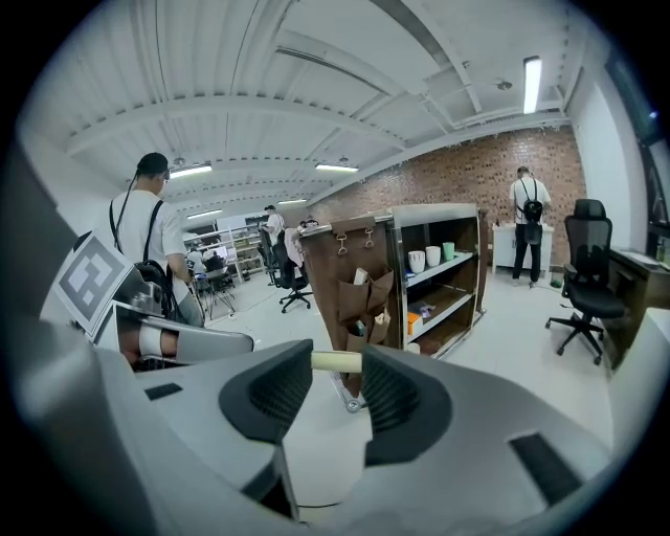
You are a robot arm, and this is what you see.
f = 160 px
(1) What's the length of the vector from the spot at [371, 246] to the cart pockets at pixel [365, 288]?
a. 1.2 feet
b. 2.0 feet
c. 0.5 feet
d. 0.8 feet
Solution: c.
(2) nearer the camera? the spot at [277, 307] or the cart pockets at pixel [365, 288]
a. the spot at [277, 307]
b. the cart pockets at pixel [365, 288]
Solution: b.
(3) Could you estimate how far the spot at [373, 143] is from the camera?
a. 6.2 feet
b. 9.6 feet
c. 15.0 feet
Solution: b.
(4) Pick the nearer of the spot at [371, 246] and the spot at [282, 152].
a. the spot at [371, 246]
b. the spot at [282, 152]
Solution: a.
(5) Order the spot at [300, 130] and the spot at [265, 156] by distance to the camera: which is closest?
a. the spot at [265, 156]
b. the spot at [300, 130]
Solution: b.
